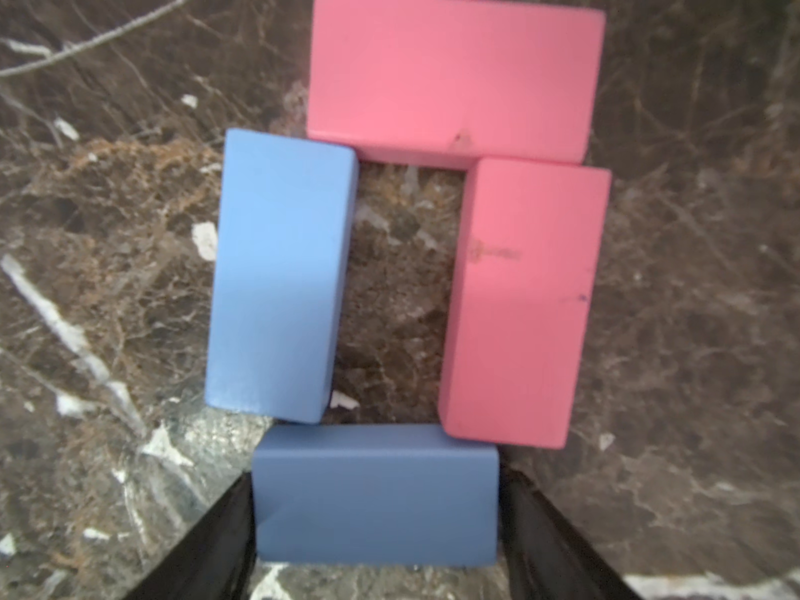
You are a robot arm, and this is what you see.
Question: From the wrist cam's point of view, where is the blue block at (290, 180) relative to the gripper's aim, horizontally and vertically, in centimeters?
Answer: The alignment correction needed for the blue block at (290, 180) in the gripper's own frame is 2.0 centimeters to the left and 7.7 centimeters up.

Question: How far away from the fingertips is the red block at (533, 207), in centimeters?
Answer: Straight-line range from the fingertips to the red block at (533, 207): 8.0 centimeters.

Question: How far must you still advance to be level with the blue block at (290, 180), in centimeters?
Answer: The axial distance from the jaws to the blue block at (290, 180) is 1.5 centimeters.

